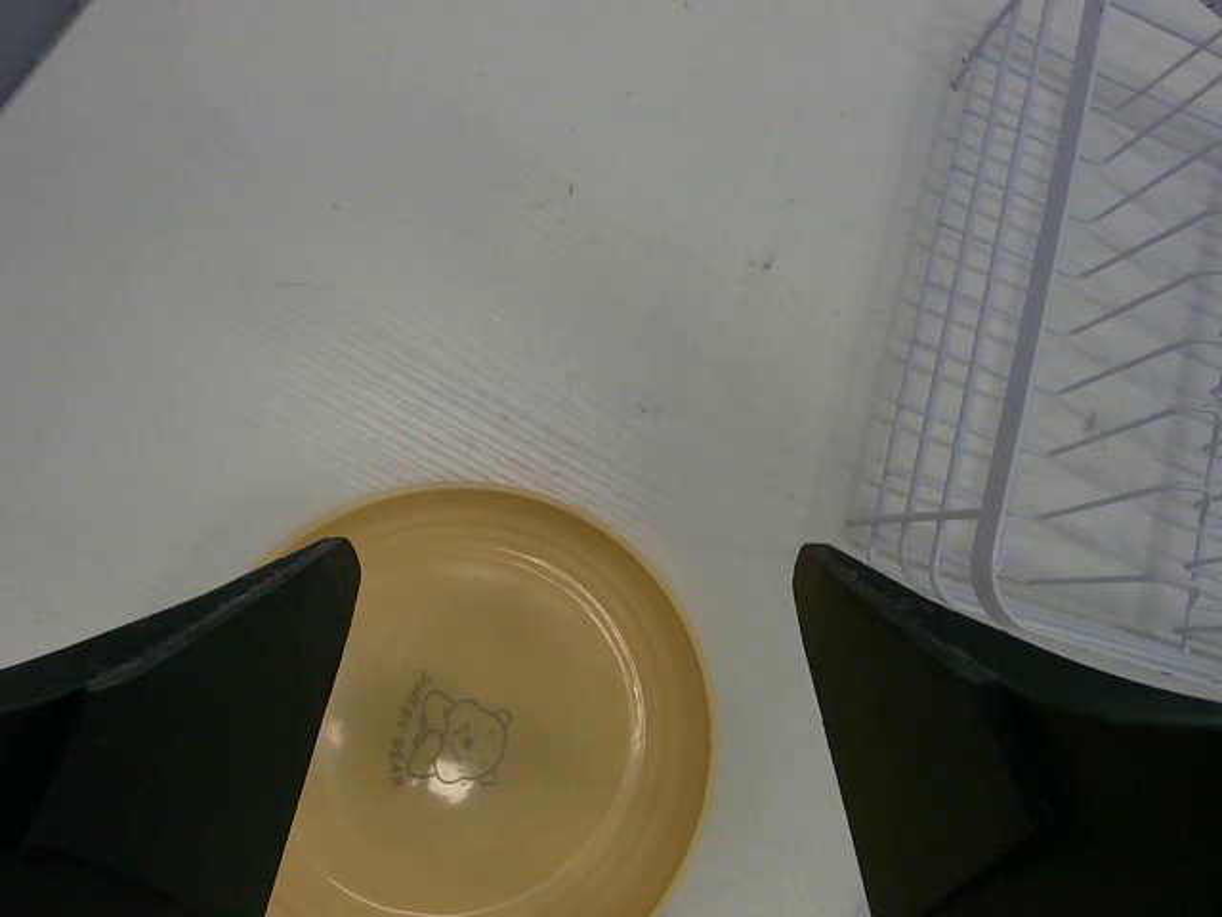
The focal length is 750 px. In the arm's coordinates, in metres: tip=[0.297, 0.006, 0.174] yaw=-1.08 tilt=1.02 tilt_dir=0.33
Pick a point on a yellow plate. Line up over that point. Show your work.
Yellow plate: at (510, 763)
Where the gripper would land: (493, 555)
Gap right in the image ≈ 0.009 m
Gap up in the image ≈ -0.082 m
Image right, in the arm's axes = (cos(yaw), sin(yaw)) = (cos(-1.08), sin(-1.08)) = (0.471, -0.882)
Image up, in the arm's axes = (-sin(yaw), cos(yaw)) = (0.882, 0.471)
Move = gap right × image right + gap up × image up = 0.009 × (0.471, -0.882) + (-0.082) × (0.882, 0.471) = (-0.068, -0.047) m
New position = tip + move = (0.297, 0.006) + (-0.068, -0.047) = (0.229, -0.041) m
Distance to move = √((-0.068)² + (-0.047)²) = 0.083 m
Lined up already (within 0.02 m)? 0.083 ≥ 0.02, so no
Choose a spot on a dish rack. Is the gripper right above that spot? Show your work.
Dish rack: at (1045, 476)
Where the gripper would land: (493, 555)
Gap right in the image ≈ 0.266 m
Gap up in the image ≈ 0.039 m
Image right, in the arm's axes = (cos(yaw), sin(yaw)) = (cos(-1.08), sin(-1.08)) = (0.471, -0.882)
Image up, in the arm's axes = (-sin(yaw), cos(yaw)) = (0.882, 0.471)
Move = gap right × image right + gap up × image up = 0.266 × (0.471, -0.882) + 0.039 × (0.882, 0.471) = (0.160, -0.216) m
New position = tip + move = (0.297, 0.006) + (0.160, -0.216) = (0.457, -0.210) m
Distance to move = √(0.160² + (-0.216)²) = 0.269 m
Lined up (within 0.02 m)? 0.269 ≥ 0.02, so no
